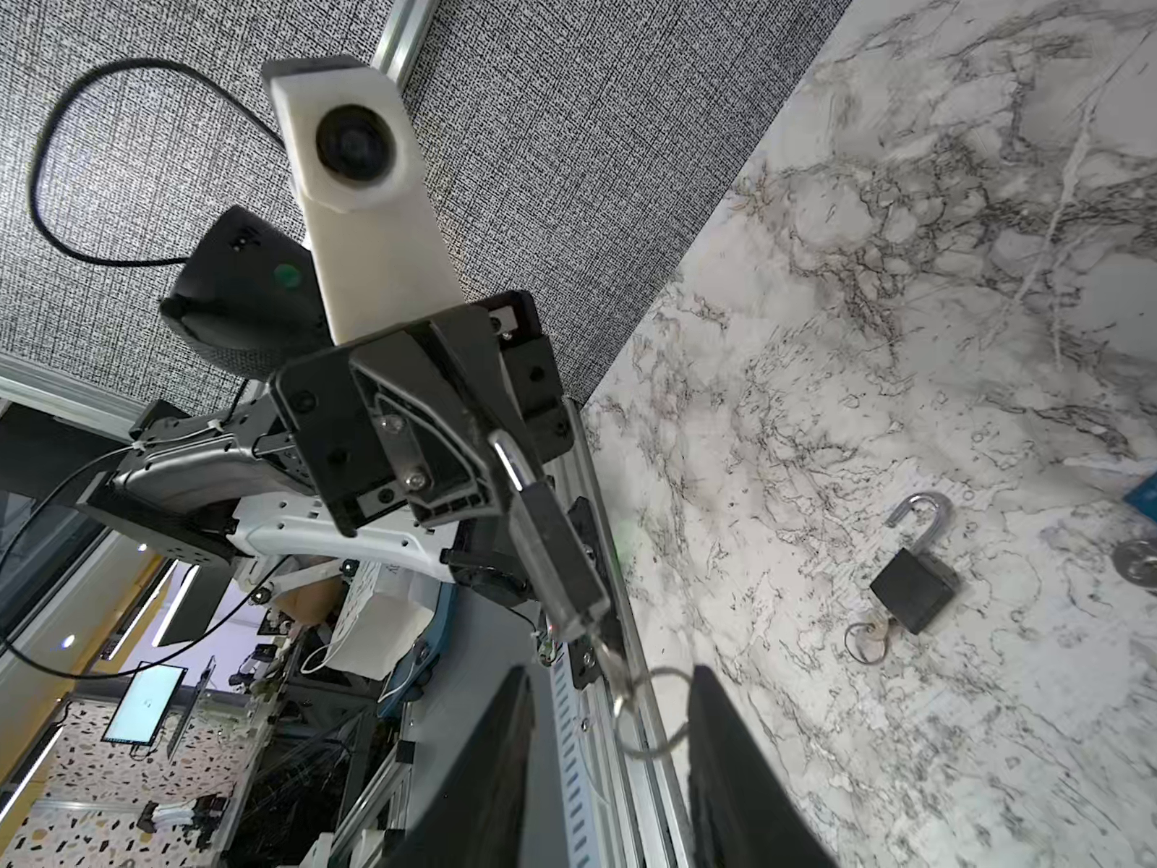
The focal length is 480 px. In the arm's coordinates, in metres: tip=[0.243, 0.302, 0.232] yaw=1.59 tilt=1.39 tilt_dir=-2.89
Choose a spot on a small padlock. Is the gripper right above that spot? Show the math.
Small padlock: at (915, 586)
Where the gripper would land: (1048, 816)
Error right in the image ≈ -0.004 m
Error up in the image ≈ 0.088 m
Image right, in the arm's axes = (cos(yaw), sin(yaw)) = (cos(1.59), sin(1.59)) = (-0.019, 1.000)
Image up, in the arm's axes = (-sin(yaw), cos(yaw)) = (-1.000, -0.019)
Move = error right × image right + error up × image up = -0.004 × (-0.019, 1.000) + 0.088 × (-1.000, -0.019) = (-0.088, -0.006) m
Goal = tip + move = (0.243, 0.302) + (-0.088, -0.006) = (0.155, 0.296) m
Distance to move = √((-0.088)² + (-0.006)²) = 0.088 m
Lined up (within 0.02 m)? 0.088 ≥ 0.02, so no
